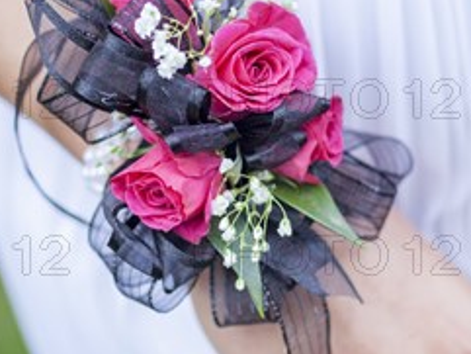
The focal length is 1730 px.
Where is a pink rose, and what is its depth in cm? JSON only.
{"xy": [171, 188], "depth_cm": 56.0}
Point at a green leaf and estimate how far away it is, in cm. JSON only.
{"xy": [243, 263], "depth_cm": 57.5}
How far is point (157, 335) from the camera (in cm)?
65.5
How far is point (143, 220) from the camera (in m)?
0.562
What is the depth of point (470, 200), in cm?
67.2
